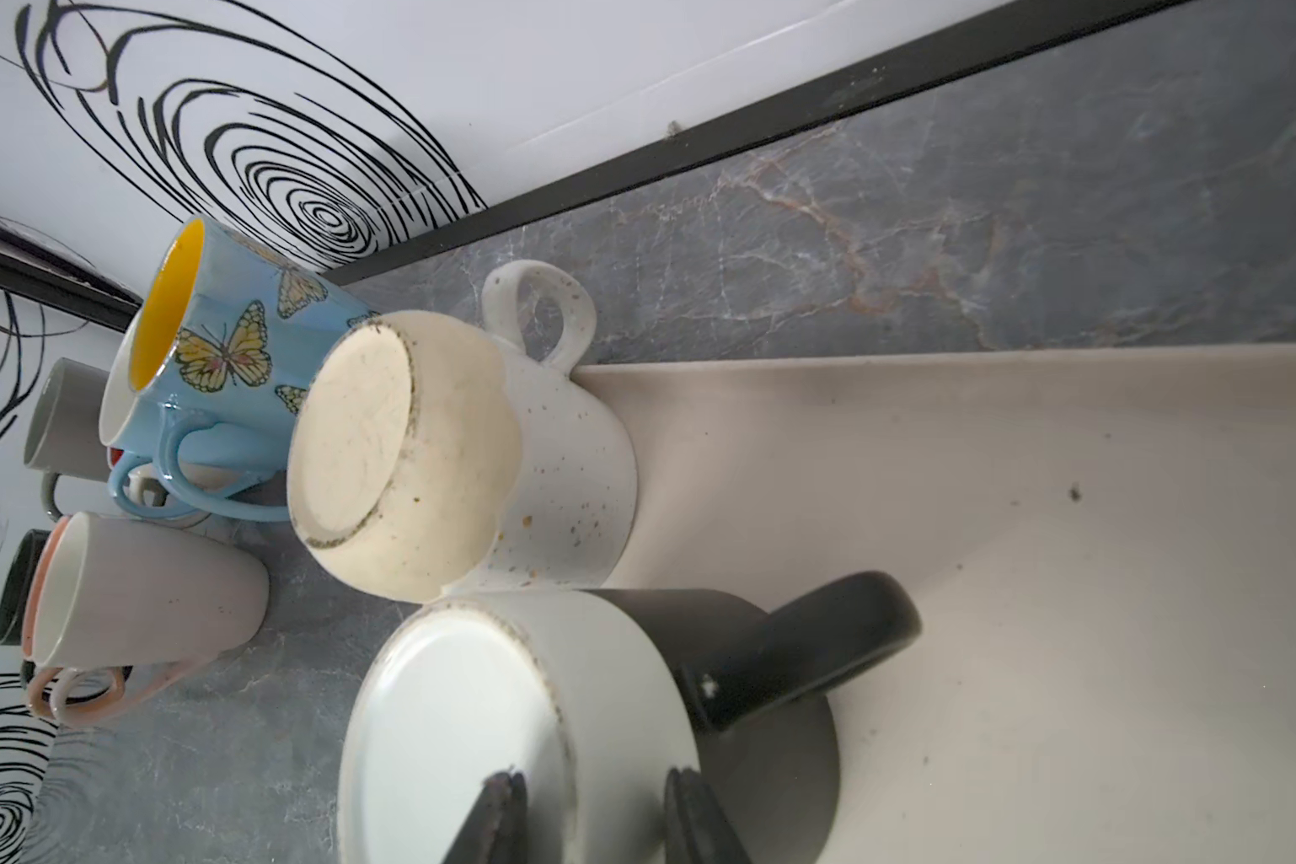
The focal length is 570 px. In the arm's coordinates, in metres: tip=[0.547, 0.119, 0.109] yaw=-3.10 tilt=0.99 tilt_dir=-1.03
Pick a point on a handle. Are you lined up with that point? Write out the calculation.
Handle: pixel (497, 298)
Where the gripper would land if lowered vertically: (587, 798)
Offset right in the image ~ -0.063 m
Offset up in the image ~ 0.141 m
Image right, in the arm's axes = (cos(yaw), sin(yaw)) = (cos(-3.10), sin(-3.10)) = (-0.999, -0.042)
Image up, in the arm's axes = (-sin(yaw), cos(yaw)) = (0.042, -0.999)
Move = offset right * image right + offset up * image up = -0.063 * (-0.999, -0.042) + 0.141 * (0.042, -0.999) = (0.069, -0.138) m
Goal = tip + move = (0.547, 0.119) + (0.069, -0.138) = (0.616, -0.019) m
Length of the move = sqrt(0.069**2 + (-0.138)**2) = 0.154 m
Lined up (within 0.02 m)? 0.154 >= 0.02, so no
